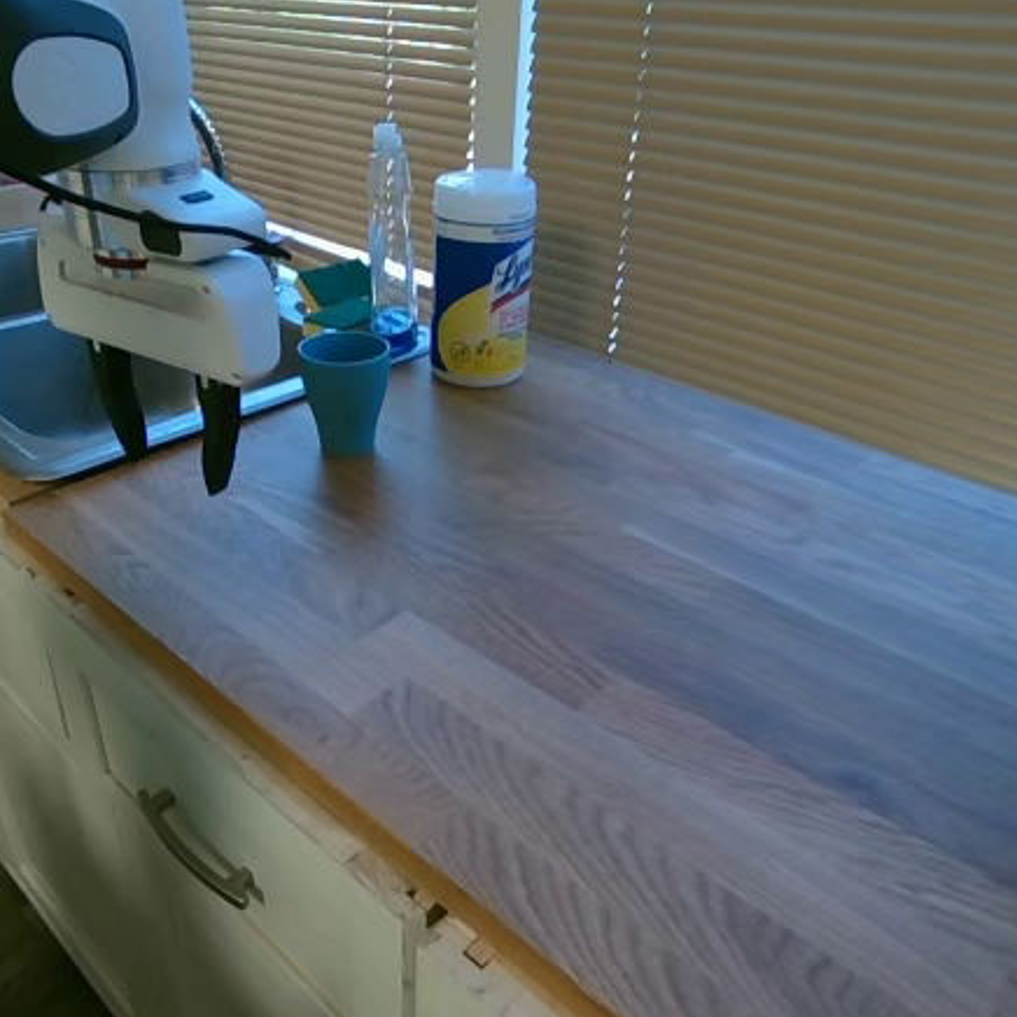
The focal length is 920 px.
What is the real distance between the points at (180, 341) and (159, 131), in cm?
12.3
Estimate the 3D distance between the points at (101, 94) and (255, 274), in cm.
12.7
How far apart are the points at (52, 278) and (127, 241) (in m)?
0.124
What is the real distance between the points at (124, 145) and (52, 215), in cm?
13.9
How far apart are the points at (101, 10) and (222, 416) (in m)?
0.244
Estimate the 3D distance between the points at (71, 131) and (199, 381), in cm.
17.9
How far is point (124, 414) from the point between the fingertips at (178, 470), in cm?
5.6
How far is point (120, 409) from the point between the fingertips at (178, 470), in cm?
6.0
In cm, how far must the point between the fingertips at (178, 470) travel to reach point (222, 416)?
8.4
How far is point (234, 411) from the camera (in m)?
0.622
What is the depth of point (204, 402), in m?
0.606
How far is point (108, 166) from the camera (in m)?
0.539
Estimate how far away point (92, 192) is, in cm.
53.2
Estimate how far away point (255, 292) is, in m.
0.550
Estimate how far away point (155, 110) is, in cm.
51.9
